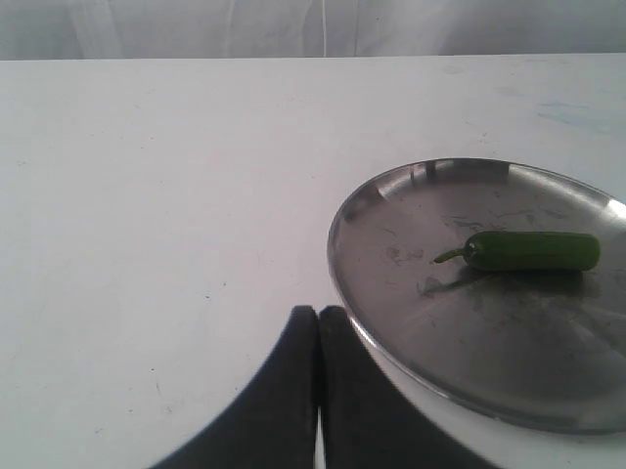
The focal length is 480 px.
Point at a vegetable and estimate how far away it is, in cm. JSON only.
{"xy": [528, 250], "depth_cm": 33.2}
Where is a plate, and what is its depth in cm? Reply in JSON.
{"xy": [391, 362], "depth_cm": 27.9}
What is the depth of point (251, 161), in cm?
47.1
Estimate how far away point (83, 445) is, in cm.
23.7
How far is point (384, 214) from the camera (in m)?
0.398
